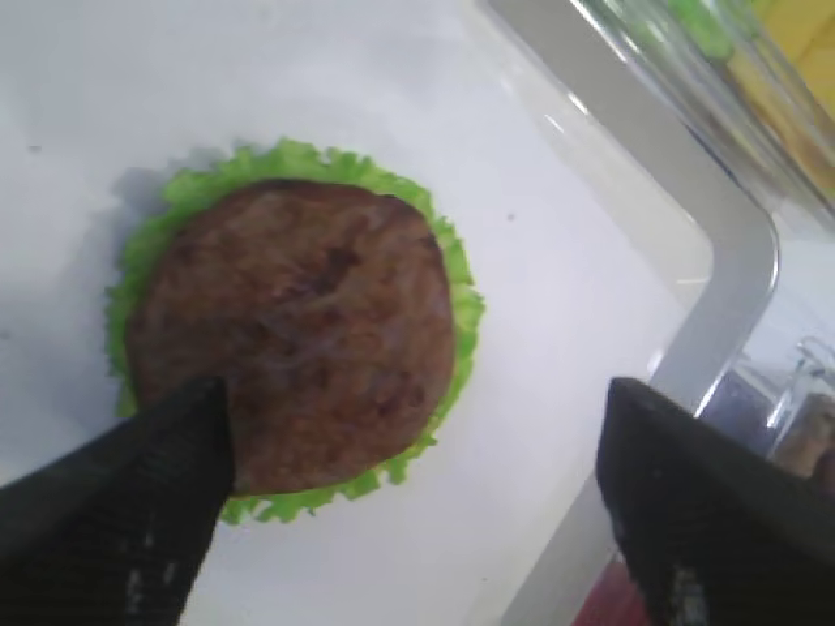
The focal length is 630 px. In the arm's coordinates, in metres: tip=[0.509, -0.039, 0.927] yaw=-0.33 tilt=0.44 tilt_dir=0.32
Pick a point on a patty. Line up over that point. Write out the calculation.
Patty: pixel (294, 344)
Where the gripper would land: (353, 368)
Gap right in the image ≈ -0.015 m
Gap up in the image ≈ 0.007 m
Image right, in the arm's axes = (cos(yaw), sin(yaw)) = (cos(-0.33), sin(-0.33)) = (0.946, -0.324)
Image up, in the arm's axes = (-sin(yaw), cos(yaw)) = (0.324, 0.946)
Move = gap right × image right + gap up × image up = -0.015 × (0.946, -0.324) + 0.007 × (0.324, 0.946) = (-0.012, 0.011) m
Goal = tip + move = (0.509, -0.039) + (-0.012, 0.011) = (0.497, -0.028) m
Distance to move = √((-0.012)² + 0.011²) = 0.016 m
Lined up before moving (within 0.02 m)? 0.016 < 0.02, so yes
